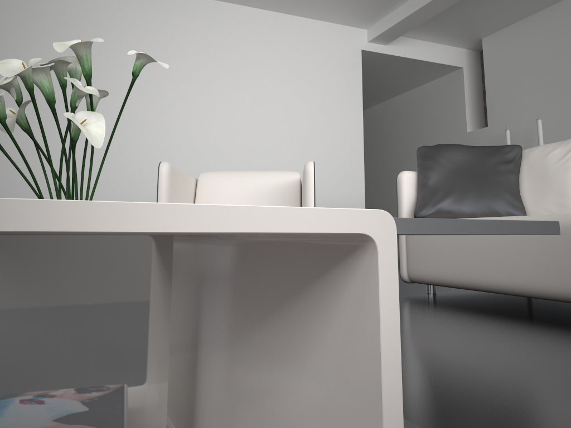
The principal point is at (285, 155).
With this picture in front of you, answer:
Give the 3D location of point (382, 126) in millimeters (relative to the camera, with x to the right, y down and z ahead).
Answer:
(1434, -418, 7234)

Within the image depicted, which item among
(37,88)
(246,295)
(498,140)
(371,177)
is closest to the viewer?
(246,295)

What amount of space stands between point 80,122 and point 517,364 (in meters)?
1.20

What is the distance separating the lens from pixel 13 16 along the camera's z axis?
154 inches

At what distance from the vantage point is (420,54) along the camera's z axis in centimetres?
555

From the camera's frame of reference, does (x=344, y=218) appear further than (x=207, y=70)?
No

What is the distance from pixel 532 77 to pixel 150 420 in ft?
16.9

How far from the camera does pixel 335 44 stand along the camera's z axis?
5115mm

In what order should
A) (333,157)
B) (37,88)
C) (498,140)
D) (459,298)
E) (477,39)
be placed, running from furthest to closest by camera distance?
(477,39) → (498,140) → (333,157) → (37,88) → (459,298)

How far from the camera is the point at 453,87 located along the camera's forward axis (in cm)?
592

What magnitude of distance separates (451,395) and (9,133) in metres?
1.11

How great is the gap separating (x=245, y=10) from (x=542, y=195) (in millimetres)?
3271

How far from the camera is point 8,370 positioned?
20.9 inches

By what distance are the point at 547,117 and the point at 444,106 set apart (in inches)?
57.5

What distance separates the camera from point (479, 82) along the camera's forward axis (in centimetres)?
585

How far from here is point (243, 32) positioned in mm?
4712

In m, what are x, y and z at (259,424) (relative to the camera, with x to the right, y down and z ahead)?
(-0.02, 0.25, 0.46)

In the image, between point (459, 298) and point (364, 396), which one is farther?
point (459, 298)

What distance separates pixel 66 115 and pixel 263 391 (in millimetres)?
897

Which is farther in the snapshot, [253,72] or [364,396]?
[253,72]

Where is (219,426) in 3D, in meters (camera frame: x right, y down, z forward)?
(-0.07, 0.31, 0.55)

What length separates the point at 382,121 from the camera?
7244 mm

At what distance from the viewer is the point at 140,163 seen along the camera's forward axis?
13.6 feet
